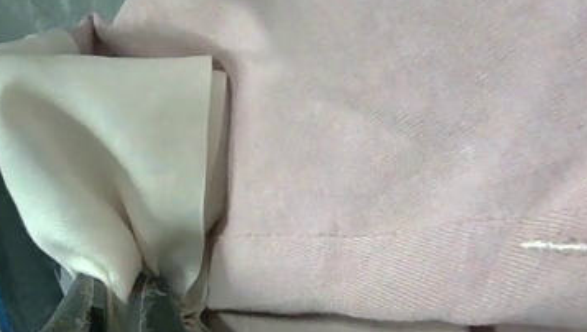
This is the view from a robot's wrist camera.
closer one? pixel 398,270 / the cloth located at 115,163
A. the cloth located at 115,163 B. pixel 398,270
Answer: B
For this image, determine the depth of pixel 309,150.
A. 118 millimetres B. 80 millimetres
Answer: A
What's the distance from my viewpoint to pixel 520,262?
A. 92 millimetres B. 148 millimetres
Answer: A
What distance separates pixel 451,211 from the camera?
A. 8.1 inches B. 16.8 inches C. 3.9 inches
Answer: C
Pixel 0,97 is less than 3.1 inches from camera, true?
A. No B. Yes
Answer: A
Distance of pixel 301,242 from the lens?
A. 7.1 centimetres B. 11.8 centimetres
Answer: B
